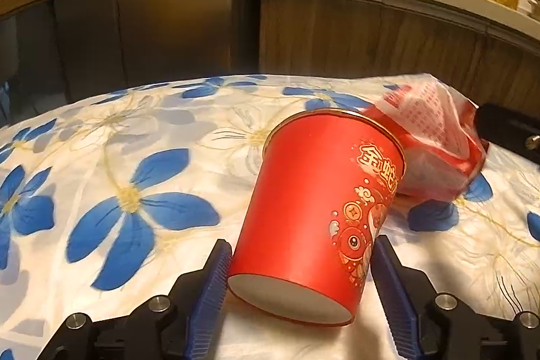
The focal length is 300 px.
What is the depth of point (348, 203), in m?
0.11
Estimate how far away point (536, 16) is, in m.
0.81
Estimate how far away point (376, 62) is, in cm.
74.8
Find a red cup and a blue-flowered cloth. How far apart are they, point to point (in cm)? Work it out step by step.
Red cup: pixel (331, 171), depth ≈ 11.6 cm
Blue-flowered cloth: pixel (83, 206), depth ≈ 15.5 cm
Difference across the image ≈ 15.3 cm
Depth difference = 15.5 − 11.6 = 3.9 cm
Straight-line distance = √(difference across the image² + depth difference²) = √(15.3² + 3.9²) = 15.8 cm
